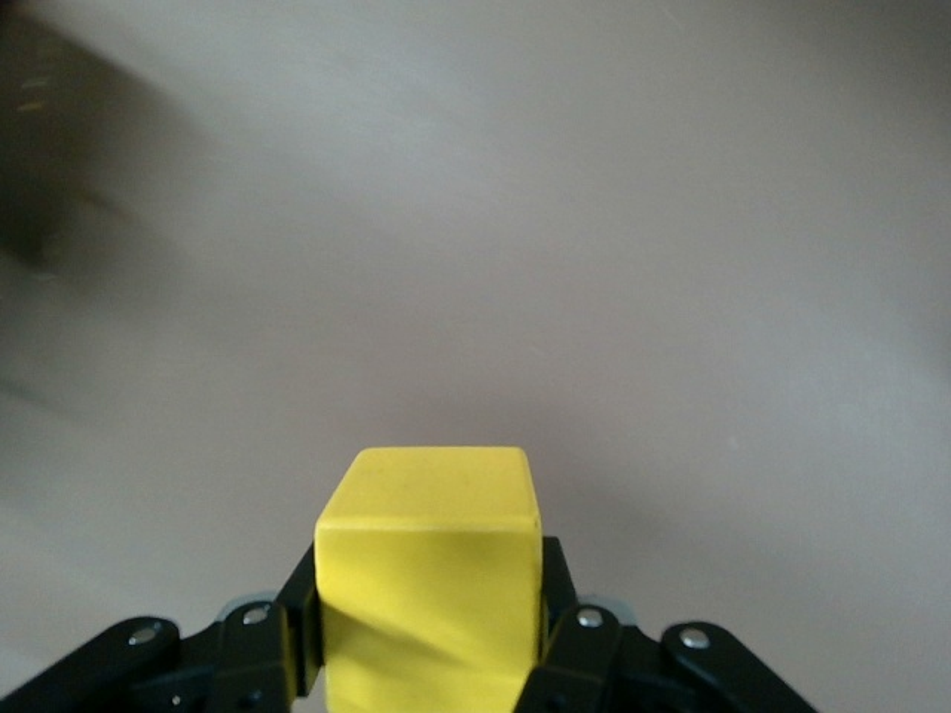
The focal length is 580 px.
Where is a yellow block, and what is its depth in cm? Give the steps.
Pixel: (427, 538)
Opposite edges: (317, 580), (540, 580)
Size in the image = 540 - 317 = 223 px
Actual size ≈ 5.0 cm
Distance = focal length × actual size / size in the image = 580 × 5.0 / 223 = 13.0 cm
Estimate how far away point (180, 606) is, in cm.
49.3
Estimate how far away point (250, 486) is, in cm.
47.3
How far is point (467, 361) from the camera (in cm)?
45.2
